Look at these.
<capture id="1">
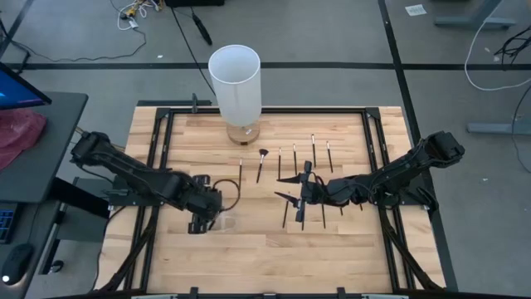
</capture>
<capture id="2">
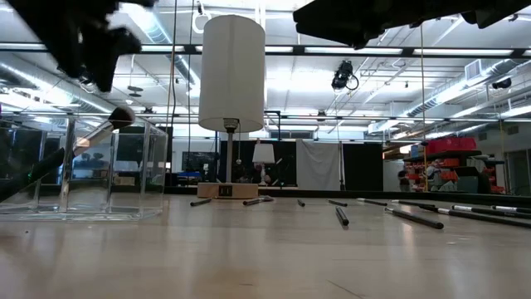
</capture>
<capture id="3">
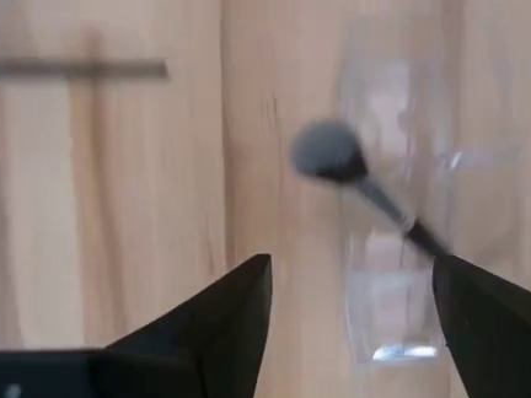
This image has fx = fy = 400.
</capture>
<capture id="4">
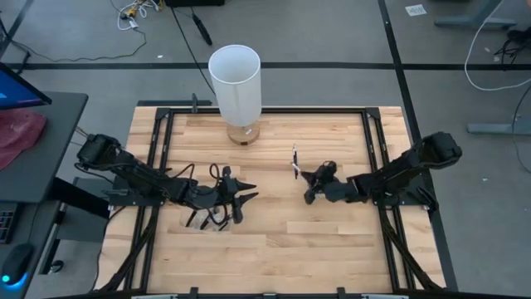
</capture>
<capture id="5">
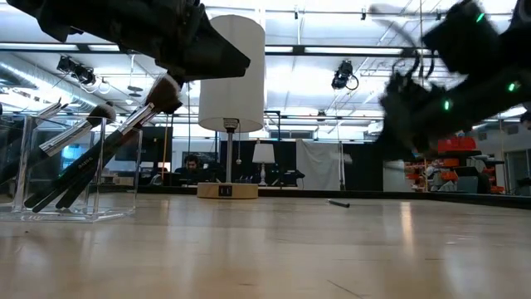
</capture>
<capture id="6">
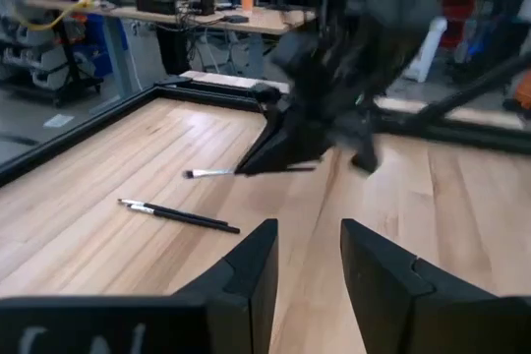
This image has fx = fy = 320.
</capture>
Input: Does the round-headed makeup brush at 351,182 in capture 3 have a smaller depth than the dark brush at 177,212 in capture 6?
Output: Yes
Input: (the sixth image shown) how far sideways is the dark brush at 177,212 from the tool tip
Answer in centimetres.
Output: Left by 12.9 cm
